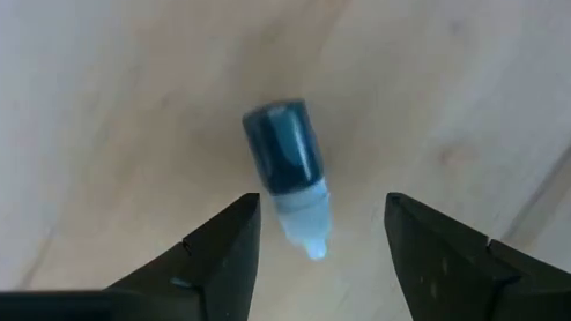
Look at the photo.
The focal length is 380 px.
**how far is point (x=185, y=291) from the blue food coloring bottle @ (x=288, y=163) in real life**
About 5.8cm.

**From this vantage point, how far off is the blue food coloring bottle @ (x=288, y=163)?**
About 11.0cm.

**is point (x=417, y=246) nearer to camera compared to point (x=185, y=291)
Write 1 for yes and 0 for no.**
0

